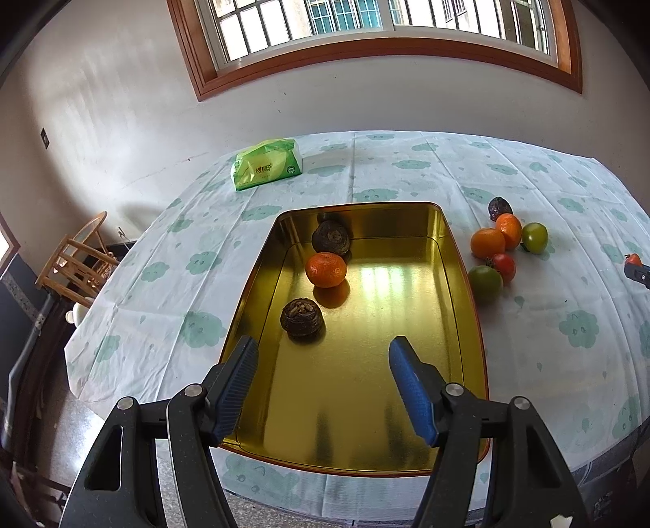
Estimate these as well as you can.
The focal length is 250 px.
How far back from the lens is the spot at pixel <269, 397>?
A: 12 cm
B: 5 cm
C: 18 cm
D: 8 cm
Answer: C
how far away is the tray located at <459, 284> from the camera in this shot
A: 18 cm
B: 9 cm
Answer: A
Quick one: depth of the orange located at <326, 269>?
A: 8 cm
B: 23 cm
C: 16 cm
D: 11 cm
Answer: B
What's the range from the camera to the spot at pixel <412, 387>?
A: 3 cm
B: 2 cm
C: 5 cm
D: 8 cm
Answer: D
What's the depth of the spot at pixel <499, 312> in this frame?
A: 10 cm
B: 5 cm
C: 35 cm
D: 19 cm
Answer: D
